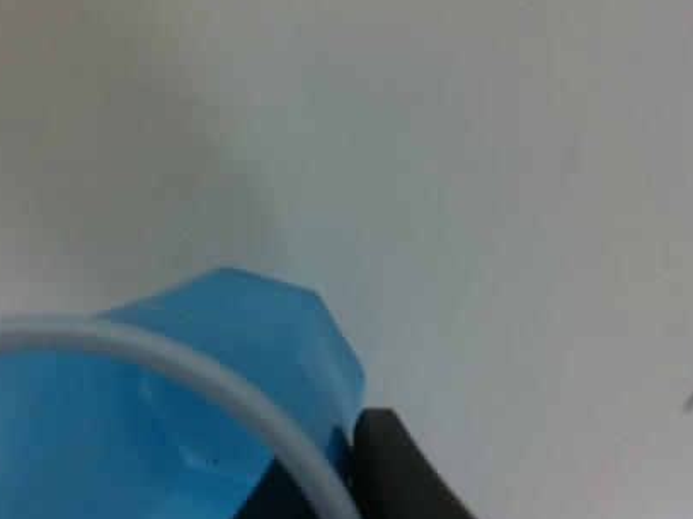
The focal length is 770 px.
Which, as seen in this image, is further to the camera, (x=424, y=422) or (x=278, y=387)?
(x=424, y=422)

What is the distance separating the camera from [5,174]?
7.54 inches

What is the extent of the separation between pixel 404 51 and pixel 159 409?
0.10 meters

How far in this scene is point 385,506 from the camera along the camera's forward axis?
0.302ft

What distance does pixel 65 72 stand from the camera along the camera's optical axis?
187 mm

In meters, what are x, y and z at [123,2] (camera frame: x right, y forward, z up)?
(-0.054, 0.184, 0.062)

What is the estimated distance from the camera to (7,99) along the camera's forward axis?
0.19m

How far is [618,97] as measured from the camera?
18.9 centimetres

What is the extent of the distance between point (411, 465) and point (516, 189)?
0.11 metres

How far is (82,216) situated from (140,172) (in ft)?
0.06

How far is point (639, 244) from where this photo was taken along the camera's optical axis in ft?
0.64

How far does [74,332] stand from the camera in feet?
0.55

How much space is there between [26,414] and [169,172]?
67 mm

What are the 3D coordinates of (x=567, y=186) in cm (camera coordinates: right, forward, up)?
(5.4, 19.2, 1.8)

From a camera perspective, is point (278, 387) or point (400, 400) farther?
point (400, 400)

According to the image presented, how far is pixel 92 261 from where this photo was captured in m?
0.20

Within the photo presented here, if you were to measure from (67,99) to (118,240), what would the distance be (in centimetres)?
3.7

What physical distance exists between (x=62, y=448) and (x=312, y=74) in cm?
10.3

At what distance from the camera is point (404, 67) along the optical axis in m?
0.19

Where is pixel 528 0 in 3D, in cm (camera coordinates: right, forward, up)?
(4.3, 18.6, 6.1)
